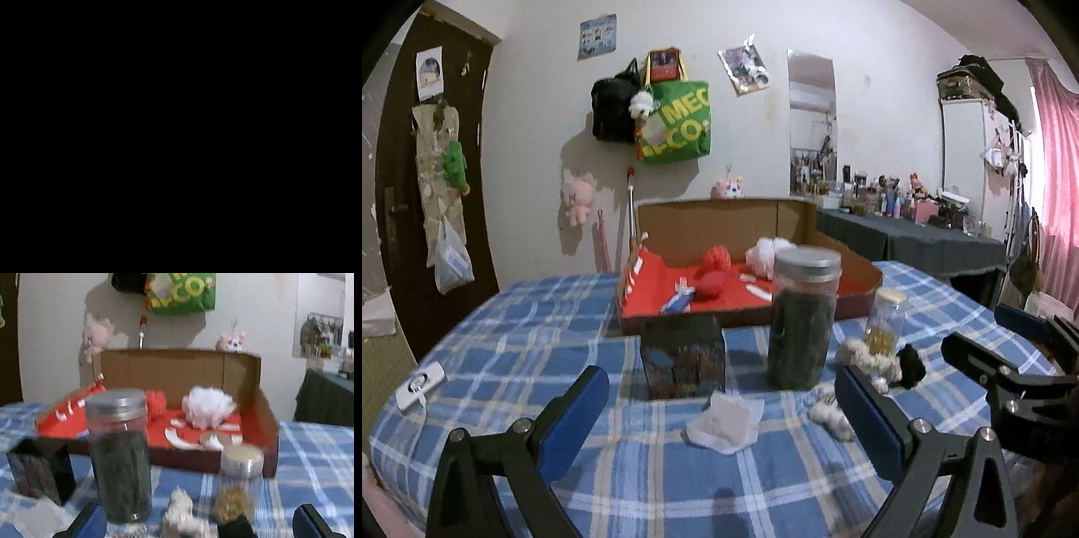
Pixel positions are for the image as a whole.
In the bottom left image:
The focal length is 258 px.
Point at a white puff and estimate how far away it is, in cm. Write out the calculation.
Position in the image: (208, 406)
Edge pixels: (190, 423), (222, 390)
Span in pixels = √((222 − 190)² + (423 − 390)²) = 46 px
Real span ≈ 8.9 cm
Distance from the camera = focal length × real span / span in pixels = 258 × 8.9 / 46 = 49.9 cm
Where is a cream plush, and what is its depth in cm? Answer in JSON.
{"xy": [186, 523], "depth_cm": 21.2}
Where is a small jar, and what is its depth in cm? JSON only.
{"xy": [238, 483], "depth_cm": 23.1}
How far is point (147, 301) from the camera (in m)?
1.108
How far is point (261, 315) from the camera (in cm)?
124.2
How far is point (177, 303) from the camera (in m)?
1.097
